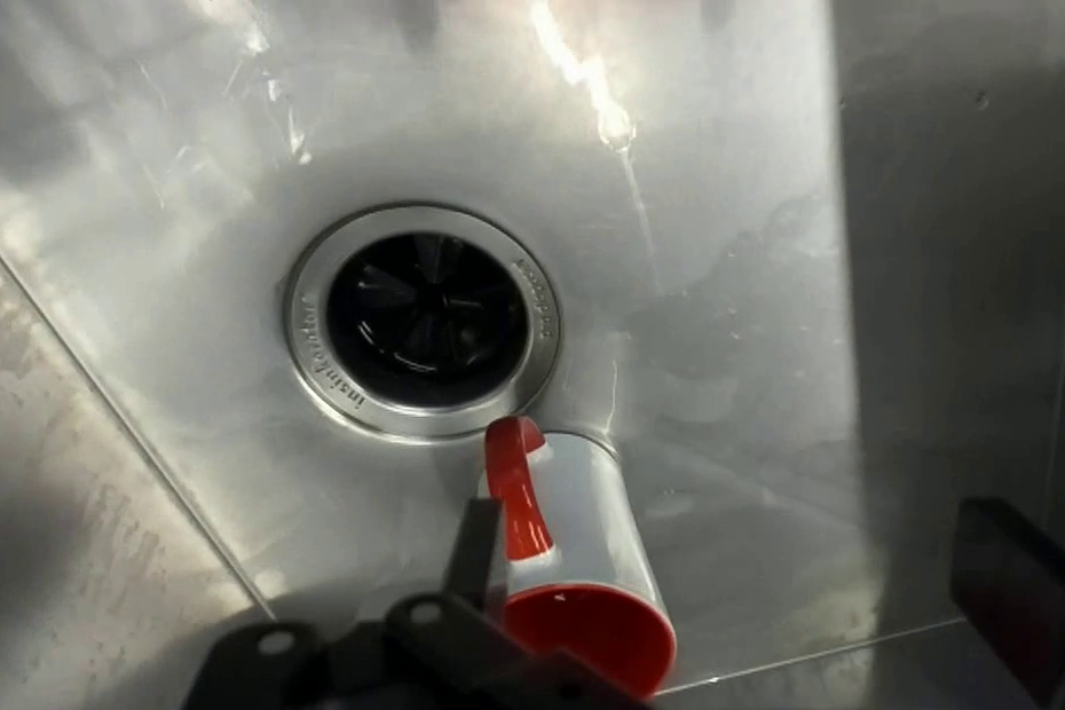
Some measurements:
(1) I'm wondering whether the round drain seen at <421, 307> is less wide than 8 centimetres. Answer yes or no.
Solution: No.
(2) Measure the straight-line distance from the round drain seen at <421, 307> to the red handle seen at <513, 436>. Report lengths in cm.
Solution: 9 centimetres.
